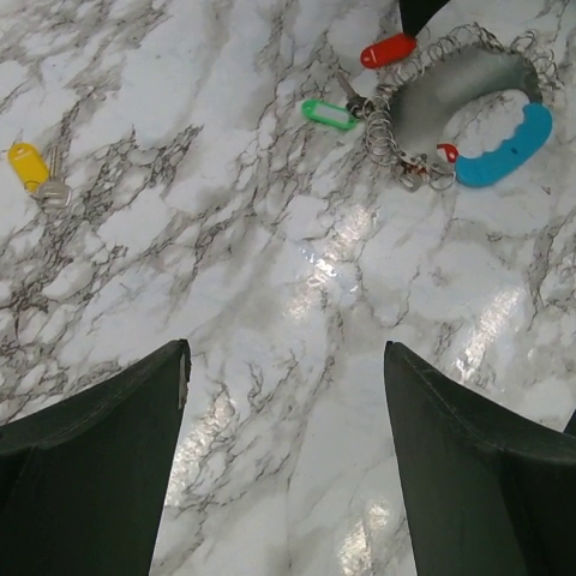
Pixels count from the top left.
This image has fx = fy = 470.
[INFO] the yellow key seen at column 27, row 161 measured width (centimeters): 2
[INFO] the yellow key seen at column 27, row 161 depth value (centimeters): 38
